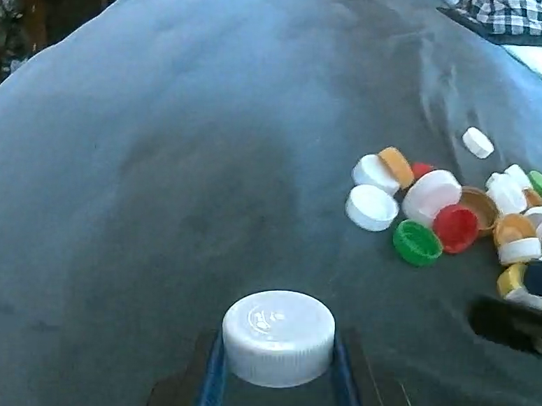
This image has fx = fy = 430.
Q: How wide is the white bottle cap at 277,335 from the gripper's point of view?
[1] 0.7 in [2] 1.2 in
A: 2
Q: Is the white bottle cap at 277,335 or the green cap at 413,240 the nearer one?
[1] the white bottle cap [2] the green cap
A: 1
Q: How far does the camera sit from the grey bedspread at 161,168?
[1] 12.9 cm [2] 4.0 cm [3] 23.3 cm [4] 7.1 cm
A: 3
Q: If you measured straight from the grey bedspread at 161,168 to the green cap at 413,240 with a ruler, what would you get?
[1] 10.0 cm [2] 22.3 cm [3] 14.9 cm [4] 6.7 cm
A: 3
